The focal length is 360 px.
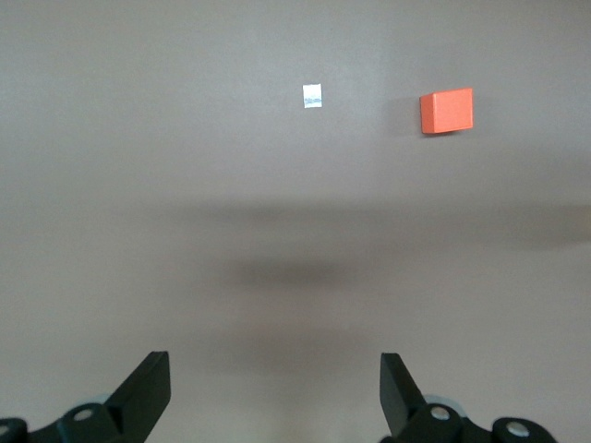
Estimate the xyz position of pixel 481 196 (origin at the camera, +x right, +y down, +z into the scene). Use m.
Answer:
(0.268, -0.043, 0.521)

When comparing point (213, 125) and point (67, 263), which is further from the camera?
point (67, 263)

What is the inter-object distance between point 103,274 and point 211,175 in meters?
0.23

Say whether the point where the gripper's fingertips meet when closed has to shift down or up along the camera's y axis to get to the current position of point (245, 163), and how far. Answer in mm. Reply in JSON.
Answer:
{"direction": "up", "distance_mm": 150}

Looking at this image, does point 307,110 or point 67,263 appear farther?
point 67,263

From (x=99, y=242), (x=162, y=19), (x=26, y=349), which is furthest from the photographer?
(x=26, y=349)

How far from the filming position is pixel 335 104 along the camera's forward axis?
490mm

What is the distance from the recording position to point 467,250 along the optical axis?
540mm

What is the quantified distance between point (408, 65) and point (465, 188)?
19.2 centimetres

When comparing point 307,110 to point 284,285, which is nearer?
point 307,110

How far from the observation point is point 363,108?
1.612 feet

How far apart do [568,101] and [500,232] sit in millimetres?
199

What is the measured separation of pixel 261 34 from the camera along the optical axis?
18.47 inches

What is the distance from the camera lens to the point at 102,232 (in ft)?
1.75

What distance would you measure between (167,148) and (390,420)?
46.8 centimetres

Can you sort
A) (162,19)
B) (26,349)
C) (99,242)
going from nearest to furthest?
(162,19)
(99,242)
(26,349)

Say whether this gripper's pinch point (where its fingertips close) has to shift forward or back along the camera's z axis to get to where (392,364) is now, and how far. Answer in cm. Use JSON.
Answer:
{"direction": "back", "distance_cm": 2.8}

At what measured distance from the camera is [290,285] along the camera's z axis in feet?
1.81

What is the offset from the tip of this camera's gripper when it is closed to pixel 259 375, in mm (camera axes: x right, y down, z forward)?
(-55, 186, 426)

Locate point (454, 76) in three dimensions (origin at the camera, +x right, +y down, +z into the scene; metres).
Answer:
(0.212, -0.203, 0.481)

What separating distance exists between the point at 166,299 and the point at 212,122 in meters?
0.28

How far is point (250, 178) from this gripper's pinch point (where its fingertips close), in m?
0.38

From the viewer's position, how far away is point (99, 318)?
22.26 inches

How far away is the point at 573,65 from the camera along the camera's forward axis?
0.48 metres

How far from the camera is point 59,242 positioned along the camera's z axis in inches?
21.08

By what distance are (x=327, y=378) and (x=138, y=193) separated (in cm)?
41.8

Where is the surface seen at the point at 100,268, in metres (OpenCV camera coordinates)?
(-0.304, 0.065, 0.545)
